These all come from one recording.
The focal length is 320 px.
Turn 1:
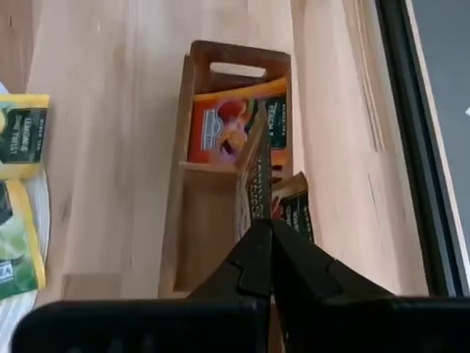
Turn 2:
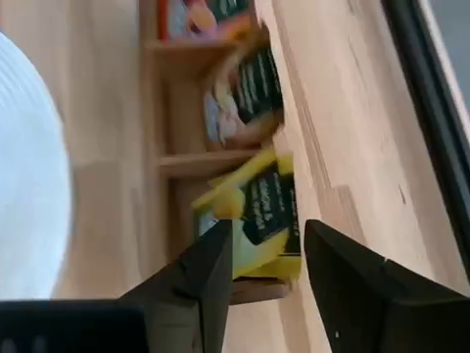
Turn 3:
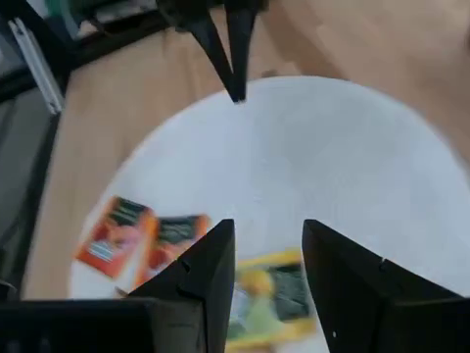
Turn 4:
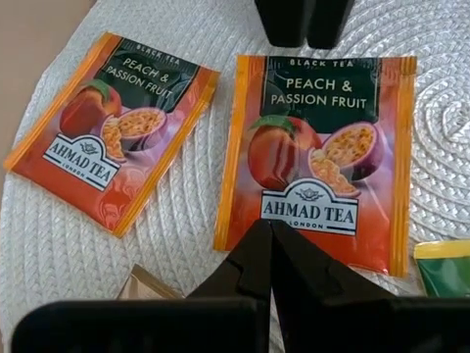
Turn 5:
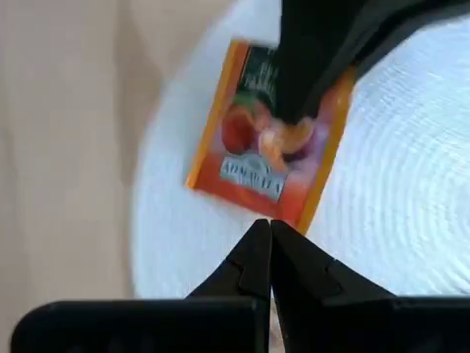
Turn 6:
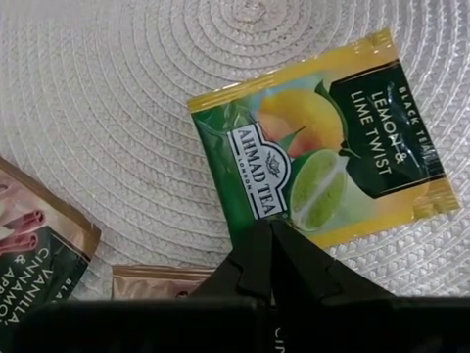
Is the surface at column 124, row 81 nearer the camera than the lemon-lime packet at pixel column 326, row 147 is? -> Nope.
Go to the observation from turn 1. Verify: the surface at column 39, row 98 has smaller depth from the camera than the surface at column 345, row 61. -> Yep.
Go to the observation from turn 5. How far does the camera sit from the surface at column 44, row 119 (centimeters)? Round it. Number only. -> 16
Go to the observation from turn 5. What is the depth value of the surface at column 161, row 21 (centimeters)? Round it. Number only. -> 17
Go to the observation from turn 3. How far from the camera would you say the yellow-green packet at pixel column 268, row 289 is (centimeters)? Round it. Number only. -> 24
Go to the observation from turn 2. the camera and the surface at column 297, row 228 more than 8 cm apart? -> Yep.
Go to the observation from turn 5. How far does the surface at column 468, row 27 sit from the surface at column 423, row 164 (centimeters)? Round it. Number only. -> 9
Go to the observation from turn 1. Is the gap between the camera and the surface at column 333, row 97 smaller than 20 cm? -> Nope.
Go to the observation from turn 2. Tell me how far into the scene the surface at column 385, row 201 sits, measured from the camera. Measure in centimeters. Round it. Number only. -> 24
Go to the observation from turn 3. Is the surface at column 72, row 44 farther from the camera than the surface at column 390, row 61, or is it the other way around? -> surface at column 72, row 44
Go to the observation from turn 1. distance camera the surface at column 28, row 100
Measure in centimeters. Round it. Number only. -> 24
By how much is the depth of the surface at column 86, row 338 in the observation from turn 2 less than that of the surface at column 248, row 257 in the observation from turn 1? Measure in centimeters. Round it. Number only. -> 4
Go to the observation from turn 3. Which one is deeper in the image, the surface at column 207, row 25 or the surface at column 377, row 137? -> surface at column 377, row 137
